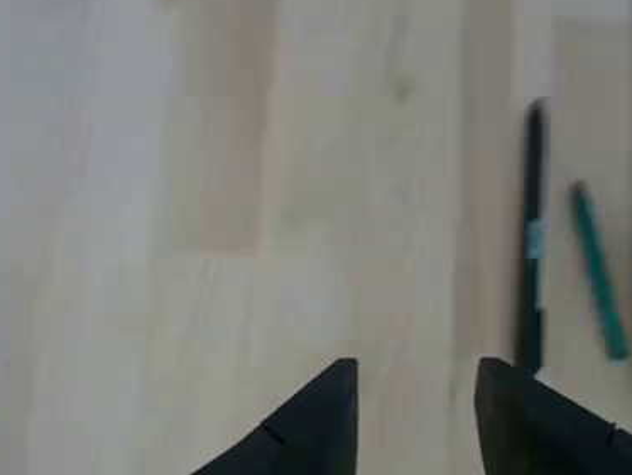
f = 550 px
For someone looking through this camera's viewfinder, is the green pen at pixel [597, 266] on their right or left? Right
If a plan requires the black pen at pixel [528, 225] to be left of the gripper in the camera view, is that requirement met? No
